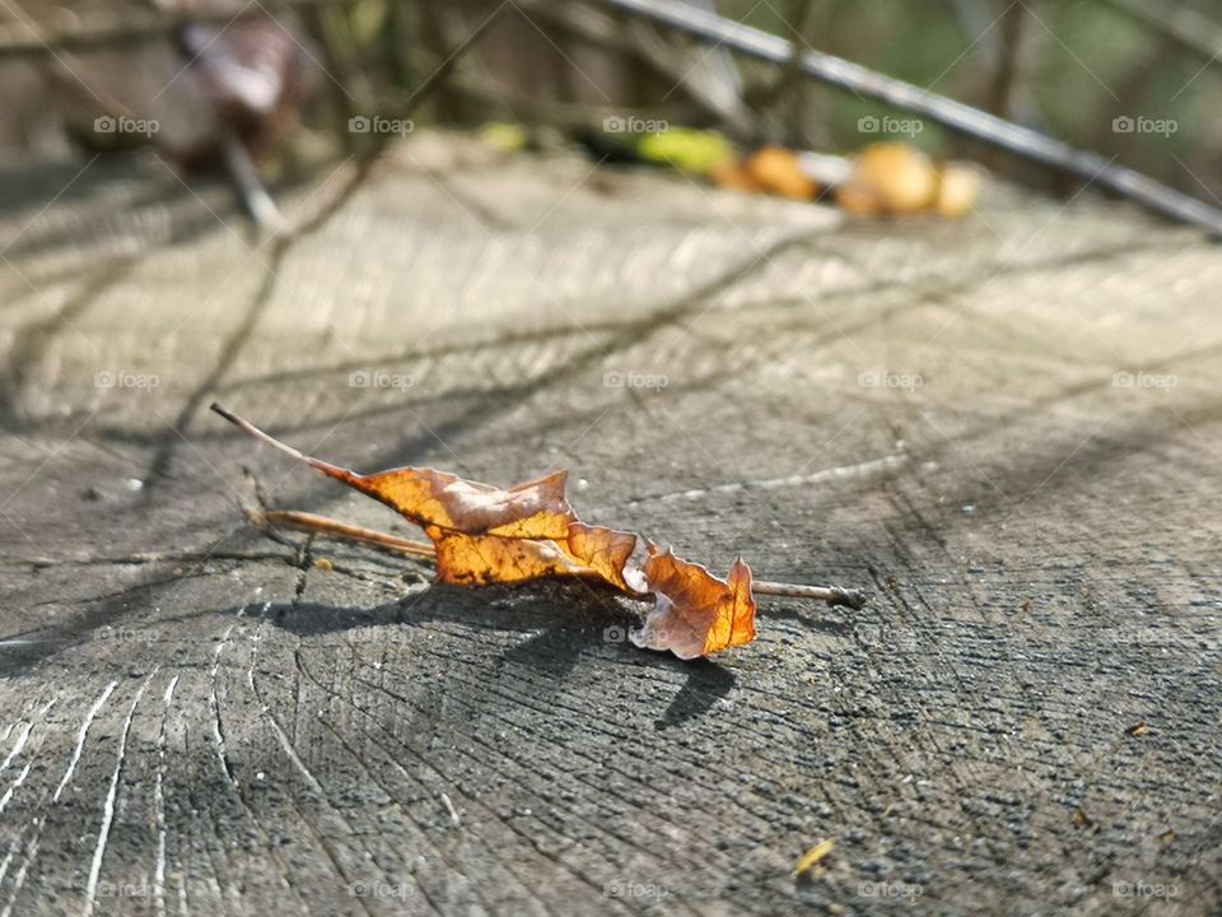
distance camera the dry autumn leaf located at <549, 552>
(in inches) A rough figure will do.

Approx. 10 inches.

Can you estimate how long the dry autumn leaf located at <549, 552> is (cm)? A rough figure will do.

Approx. 8 centimeters.

